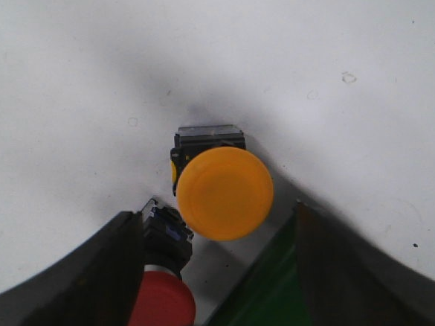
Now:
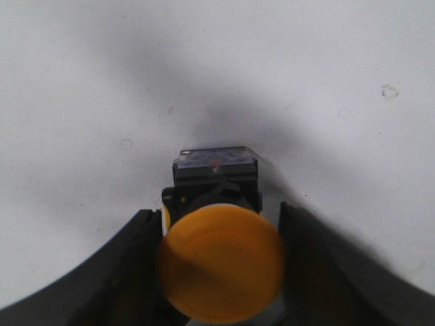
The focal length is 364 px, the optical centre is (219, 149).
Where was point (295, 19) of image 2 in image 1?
[268, 19]
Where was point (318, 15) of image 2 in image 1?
[287, 15]
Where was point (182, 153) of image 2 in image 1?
[180, 129]
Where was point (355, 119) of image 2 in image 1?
[321, 100]
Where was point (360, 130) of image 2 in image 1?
[326, 110]
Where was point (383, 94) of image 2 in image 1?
[343, 80]
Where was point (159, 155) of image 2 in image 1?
[160, 132]
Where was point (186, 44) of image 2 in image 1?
[181, 39]
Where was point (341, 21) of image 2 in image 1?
[305, 20]
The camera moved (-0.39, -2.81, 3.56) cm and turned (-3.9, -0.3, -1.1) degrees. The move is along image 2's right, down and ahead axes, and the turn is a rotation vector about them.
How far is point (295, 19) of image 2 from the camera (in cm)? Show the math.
Match in image 1: (268, 19)
Lens distortion: small
With the camera's turn undone = (268, 19) rotated by (3.9, 0.3, 1.1) degrees = (274, -9)
Disparity in y = -9 - 19 = -28 px
Pixels from centre = -9 - 149 = -158 px
Depth = (focal length × move down - pixels from centre × move ahead) / disparity = (364 × (-2.81) - (-158) × 3.56) / (-28) = (-1022.84 - (-562.48)) / (-28) = -460.36 / (-28) = 16.4 cm
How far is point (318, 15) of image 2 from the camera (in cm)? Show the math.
Match in image 1: (287, 15)
Lens distortion: small
With the camera's turn undone = (287, 15) rotated by (3.9, 0.3, 1.1) degrees = (294, -13)
Disparity in y = -13 - 15 = -28 px
Pixels from centre = -13 - 149 = -162 px
Depth = (focal length × move down - pixels from centre × move ahead) / disparity = (364 × (-2.81) - (-162) × 3.56) / (-28) = (-1022.84 - (-576.72)) / (-28) = -446.12 / (-28) = 15.9 cm
